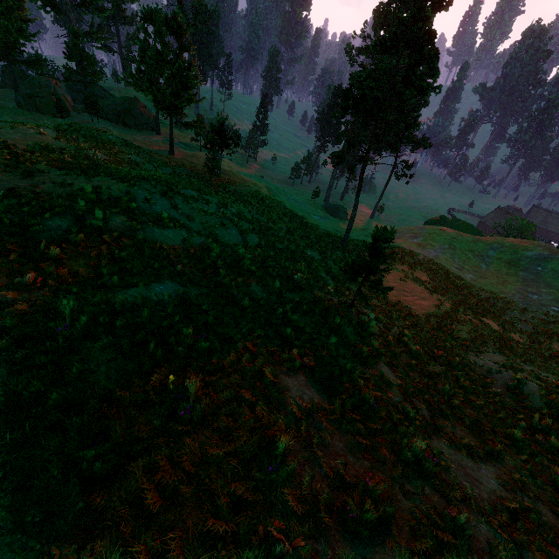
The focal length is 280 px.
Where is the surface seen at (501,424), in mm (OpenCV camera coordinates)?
(6549, 4284, 8234)

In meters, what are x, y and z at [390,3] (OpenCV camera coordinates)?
(19.59, -48.46, 49.16)

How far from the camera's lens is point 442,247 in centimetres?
4131

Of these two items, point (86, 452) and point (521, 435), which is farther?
point (521, 435)

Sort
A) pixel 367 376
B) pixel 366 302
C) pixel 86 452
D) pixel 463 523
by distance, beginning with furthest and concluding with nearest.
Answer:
pixel 366 302, pixel 367 376, pixel 463 523, pixel 86 452

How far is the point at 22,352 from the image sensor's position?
154 inches

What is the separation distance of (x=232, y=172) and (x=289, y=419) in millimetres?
39979

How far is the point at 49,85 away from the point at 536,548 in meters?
60.6

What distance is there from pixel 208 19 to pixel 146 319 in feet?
200

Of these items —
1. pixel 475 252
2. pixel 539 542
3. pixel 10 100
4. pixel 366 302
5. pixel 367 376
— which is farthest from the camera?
pixel 10 100

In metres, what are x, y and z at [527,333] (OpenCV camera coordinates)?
(22.09, 4.77, 24.84)

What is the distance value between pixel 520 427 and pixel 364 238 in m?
36.4

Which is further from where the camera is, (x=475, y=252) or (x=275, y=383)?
(x=475, y=252)

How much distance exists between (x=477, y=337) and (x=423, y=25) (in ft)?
84.1

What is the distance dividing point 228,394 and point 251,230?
16.4 metres

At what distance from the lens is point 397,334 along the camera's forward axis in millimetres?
13203

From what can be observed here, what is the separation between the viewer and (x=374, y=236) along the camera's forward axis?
389 inches

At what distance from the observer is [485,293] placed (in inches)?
1232

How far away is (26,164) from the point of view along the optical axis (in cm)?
1172

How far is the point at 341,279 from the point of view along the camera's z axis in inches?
847

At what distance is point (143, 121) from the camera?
157ft

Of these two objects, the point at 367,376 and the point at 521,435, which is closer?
the point at 367,376

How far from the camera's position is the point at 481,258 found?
40.8 m
